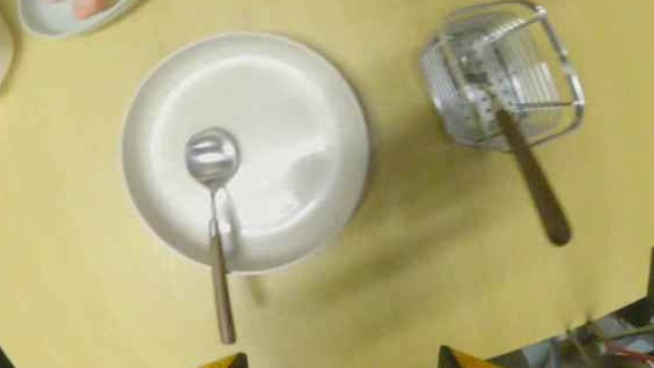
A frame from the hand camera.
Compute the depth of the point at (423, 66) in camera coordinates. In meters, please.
It's about 0.273 m away.
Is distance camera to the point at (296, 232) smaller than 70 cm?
Yes
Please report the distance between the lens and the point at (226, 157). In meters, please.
It's about 0.310 m away.
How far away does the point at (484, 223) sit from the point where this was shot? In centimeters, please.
31.3 cm or so.
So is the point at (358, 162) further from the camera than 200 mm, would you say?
Yes
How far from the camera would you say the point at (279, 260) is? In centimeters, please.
About 29.9 cm from the camera.
